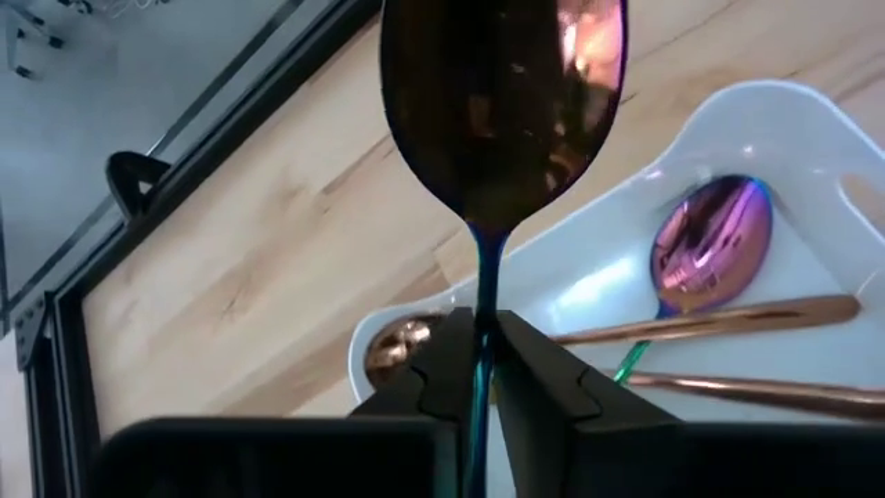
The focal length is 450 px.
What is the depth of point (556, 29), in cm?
8.1
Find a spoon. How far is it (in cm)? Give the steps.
Location: (714, 235)
Edge pixels: (701, 188), (720, 303)
Size in pixels = sqrt((720 - 701)**2 + (303 - 188)**2) = 117 px
True size ~ 5.1 cm
Distance = focal length * true size / size in pixels = 450 * 5.1 / 117 = 19.6 cm
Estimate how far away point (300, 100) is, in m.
0.36
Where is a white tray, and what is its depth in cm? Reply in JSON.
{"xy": [766, 130], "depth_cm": 14.9}
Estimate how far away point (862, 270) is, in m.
0.17
